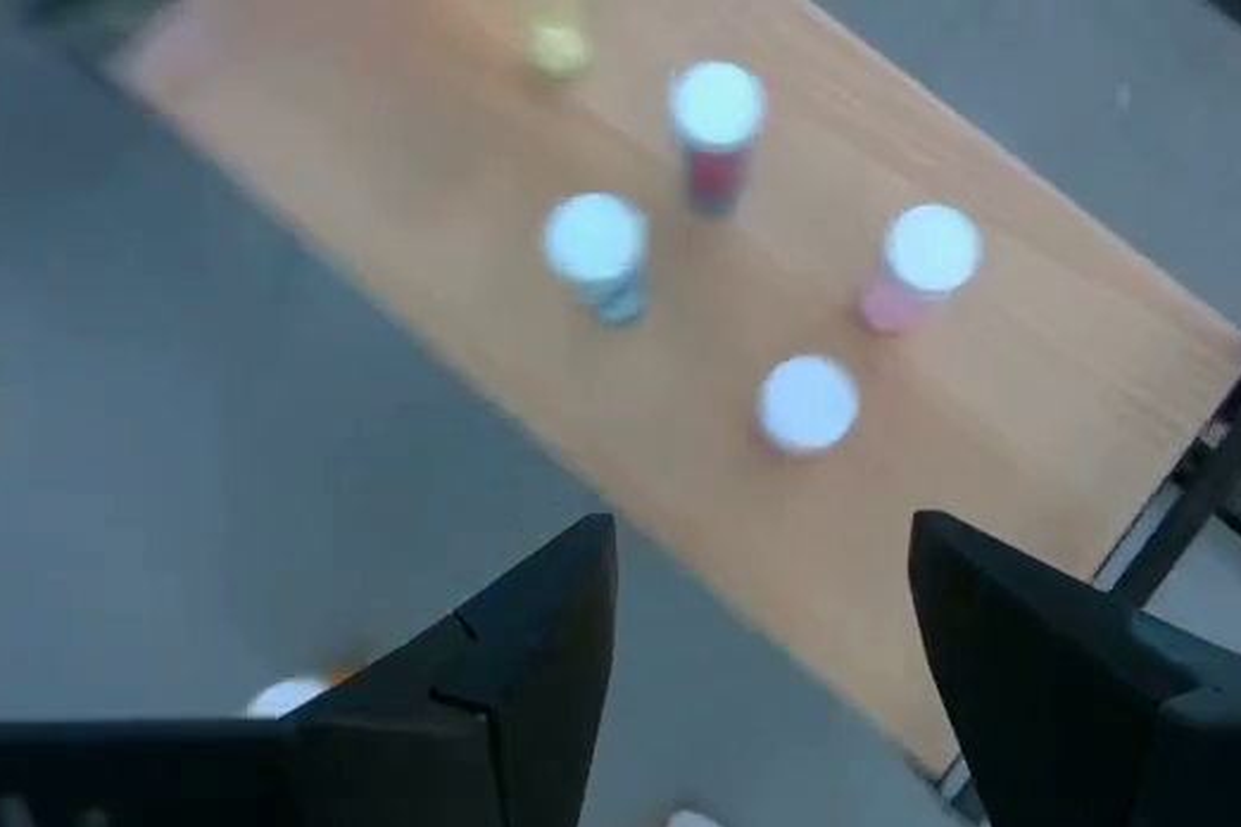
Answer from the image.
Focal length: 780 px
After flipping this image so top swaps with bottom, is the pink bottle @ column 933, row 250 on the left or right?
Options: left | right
right

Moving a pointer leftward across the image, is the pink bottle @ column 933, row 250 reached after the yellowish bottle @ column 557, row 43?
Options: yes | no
no

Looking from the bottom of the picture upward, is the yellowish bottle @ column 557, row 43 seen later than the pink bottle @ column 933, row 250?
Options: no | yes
yes

